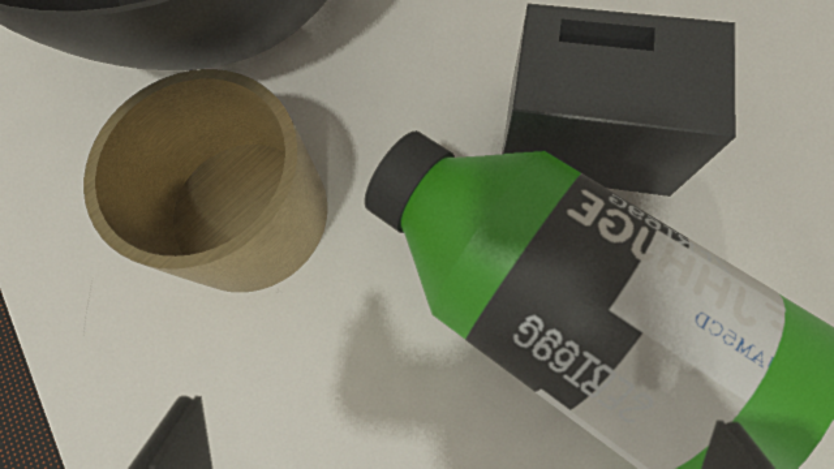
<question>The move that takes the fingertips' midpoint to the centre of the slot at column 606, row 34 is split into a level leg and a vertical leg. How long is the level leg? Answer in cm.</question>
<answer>12.4 cm</answer>
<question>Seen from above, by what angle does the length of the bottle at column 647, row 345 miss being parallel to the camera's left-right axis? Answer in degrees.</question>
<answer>37°</answer>
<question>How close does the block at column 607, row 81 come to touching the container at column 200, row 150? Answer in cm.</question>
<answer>6.4 cm</answer>
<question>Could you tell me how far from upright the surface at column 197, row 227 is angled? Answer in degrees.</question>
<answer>90°</answer>
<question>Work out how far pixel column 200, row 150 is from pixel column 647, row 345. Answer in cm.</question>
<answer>16.3 cm</answer>
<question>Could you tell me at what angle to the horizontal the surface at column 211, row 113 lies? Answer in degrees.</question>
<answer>88°</answer>
